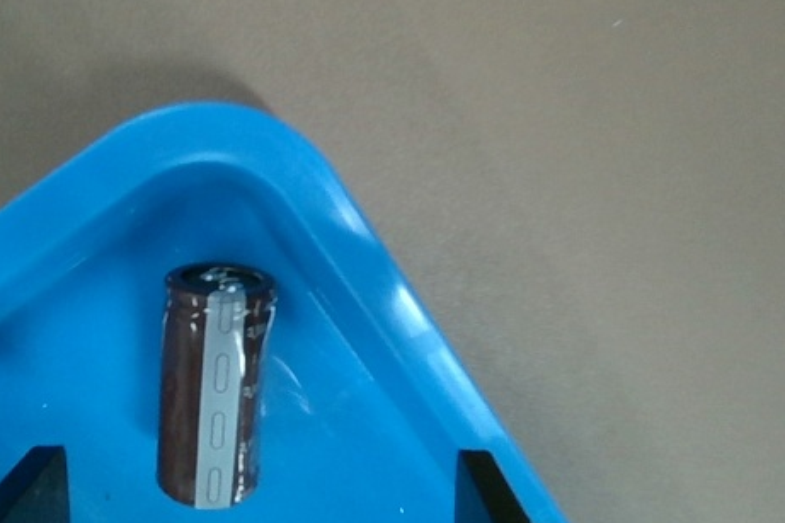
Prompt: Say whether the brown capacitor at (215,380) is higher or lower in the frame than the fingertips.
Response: higher

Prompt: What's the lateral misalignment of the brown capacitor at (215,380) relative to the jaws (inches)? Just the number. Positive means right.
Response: -0.5

